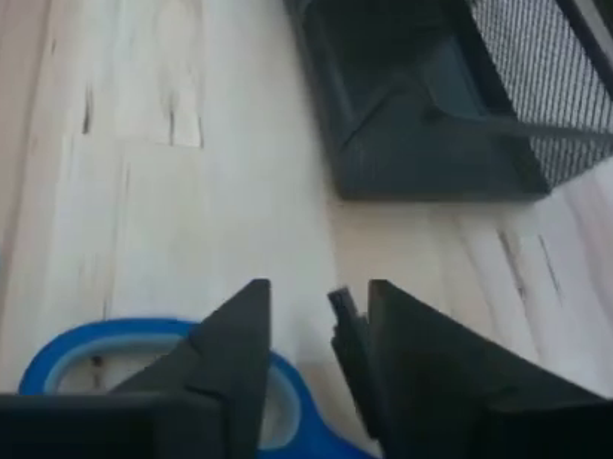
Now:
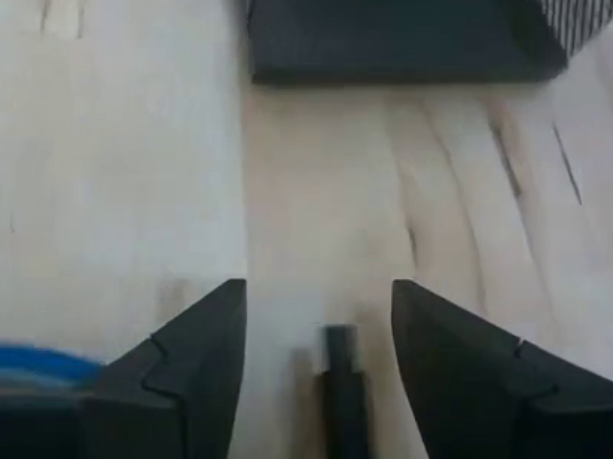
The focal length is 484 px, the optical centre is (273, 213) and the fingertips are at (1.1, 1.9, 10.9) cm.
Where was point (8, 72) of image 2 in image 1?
[149, 176]
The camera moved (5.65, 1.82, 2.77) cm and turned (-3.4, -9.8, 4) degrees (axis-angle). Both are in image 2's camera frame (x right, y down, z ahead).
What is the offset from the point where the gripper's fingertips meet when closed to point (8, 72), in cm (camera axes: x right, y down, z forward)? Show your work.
In image 1: (149, 176)
Lens distortion: small
Corrected for the turn = (149, 176) rotated by (3.4, 9.8, -4) degrees = (231, 154)
Disparity in x = 231 - 8 = 223 px
Pixels from centre = 231 - 273 = -42 px
Depth = (focal length * move right - pixels from centre * move ahead) / disparity = (484 * 5.65 - (-42) * 2.77) / 223 = (2734.6 - (-116.34)) / 223 = 2850.94 / 223 = 12.8 cm
Right of the camera = (x - centre x) * depth / focal length = (8 - 273) * 12.8 / 484 = -7.0 cm
Down from the camera = (y - centre y) * depth / focal length = (72 - 213) * 12.8 / 484 = -3.7 cm
Offset = (right, down, depth) - fingertips = (-7.0, -3.7, 12.8) - (1.1, 1.9, 10.9) = (-8.1, -5.6, 1.9) cm
Between the fingers? no
